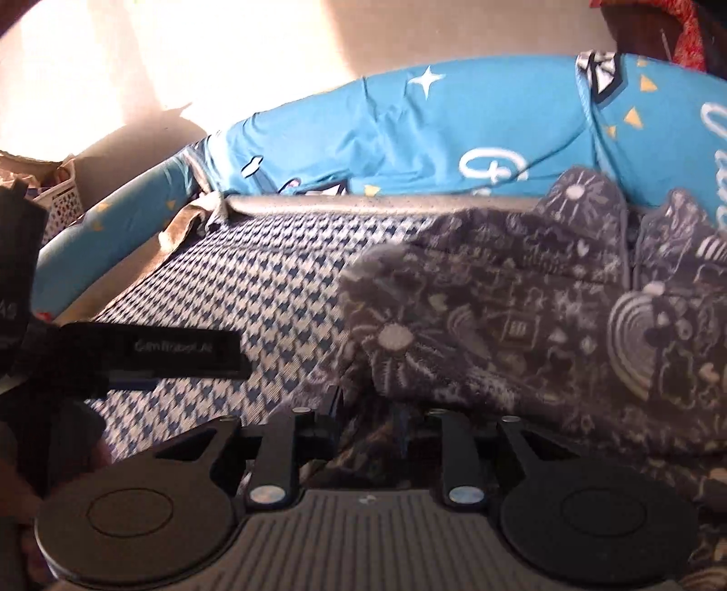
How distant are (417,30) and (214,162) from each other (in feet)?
2.219

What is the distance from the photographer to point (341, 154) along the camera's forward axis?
1.387ft

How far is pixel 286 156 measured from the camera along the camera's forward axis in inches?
18.97

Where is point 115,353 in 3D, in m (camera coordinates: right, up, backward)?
(-0.098, -0.015, -0.105)

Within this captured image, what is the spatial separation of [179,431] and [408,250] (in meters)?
0.229

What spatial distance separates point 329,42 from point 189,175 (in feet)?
1.672

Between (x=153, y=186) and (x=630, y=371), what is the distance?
0.723 metres

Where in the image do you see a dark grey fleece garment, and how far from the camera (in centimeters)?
(522, 318), 18.7 centimeters

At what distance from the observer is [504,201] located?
32.3cm

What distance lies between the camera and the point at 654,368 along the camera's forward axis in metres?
0.137

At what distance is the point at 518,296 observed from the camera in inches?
7.77

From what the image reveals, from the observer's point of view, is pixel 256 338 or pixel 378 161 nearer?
pixel 256 338

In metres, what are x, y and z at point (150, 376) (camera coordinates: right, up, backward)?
(-0.087, -0.025, -0.115)

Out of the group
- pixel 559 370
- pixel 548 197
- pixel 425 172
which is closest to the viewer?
pixel 559 370

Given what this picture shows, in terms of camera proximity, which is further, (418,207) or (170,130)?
(170,130)

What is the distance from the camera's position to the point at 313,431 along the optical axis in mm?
89

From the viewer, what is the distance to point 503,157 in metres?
0.314

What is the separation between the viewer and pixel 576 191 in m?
0.220
